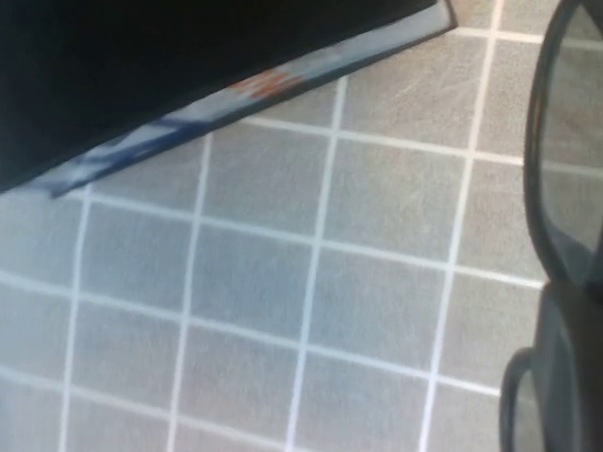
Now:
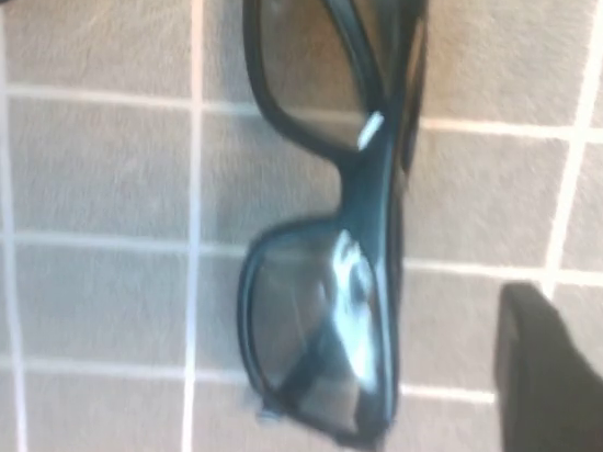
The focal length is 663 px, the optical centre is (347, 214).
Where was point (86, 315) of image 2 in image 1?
[360, 309]
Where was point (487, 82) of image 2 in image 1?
out of view
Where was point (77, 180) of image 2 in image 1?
[373, 203]
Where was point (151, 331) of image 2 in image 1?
[407, 331]
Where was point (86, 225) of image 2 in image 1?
[373, 238]
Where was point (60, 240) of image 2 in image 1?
[352, 248]
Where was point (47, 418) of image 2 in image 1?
[315, 391]
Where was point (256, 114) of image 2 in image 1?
[516, 164]
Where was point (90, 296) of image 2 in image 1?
[366, 295]
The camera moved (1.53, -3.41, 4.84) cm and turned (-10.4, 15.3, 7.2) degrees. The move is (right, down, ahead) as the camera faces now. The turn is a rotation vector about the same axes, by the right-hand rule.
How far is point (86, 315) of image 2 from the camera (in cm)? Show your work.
In image 1: (360, 309)
Lens distortion: small
Without the rotation = (360, 309) rotated by (10.4, -15.3, -7.2) degrees = (185, 198)
Disparity in y = 198 - 315 = -117 px
Pixels from centre = 198 - 214 = -16 px
Depth = (focal length × move down - pixels from centre × move ahead) / disparity = (663 × (-3.41) - (-16) × 4.84) / (-117) = (-2260.83 - (-77.44)) / (-117) = -2183.39 / (-117) = 18.7 cm
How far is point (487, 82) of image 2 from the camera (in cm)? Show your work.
In image 1: out of view, so can't triangulate
Estimated depth ≈ 16.9 cm
